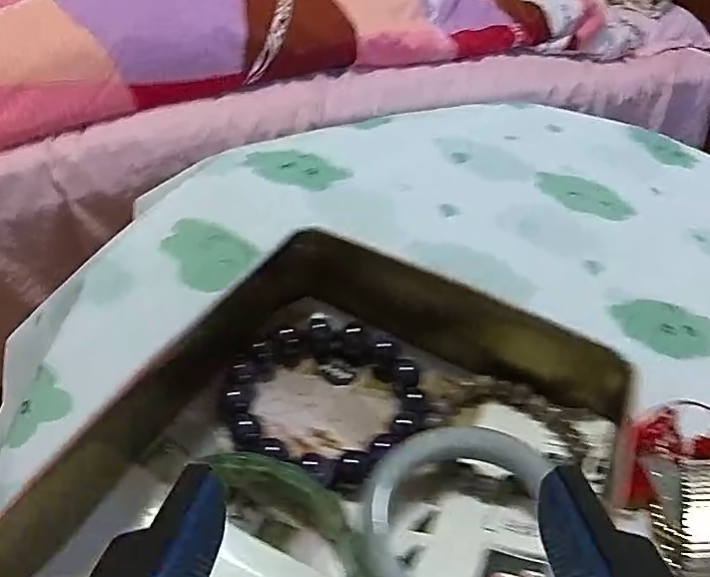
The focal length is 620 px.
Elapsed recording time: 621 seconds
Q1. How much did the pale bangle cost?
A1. The photo can't show what the pale bangle cost.

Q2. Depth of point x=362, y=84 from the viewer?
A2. 87.9 cm, roughly.

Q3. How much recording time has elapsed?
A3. The elapsed recording time is 621 seconds.

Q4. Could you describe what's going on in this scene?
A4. An open box holding bangles and beaded jewelry sits on a pale surface decorated with green cloud-like shapes. Two dark gripper fingers reach in from the bottom of the view. Behind it all is what looks like a bed with a colorful patchwork cover and pink fabric.

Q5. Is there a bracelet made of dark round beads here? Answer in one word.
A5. Yes

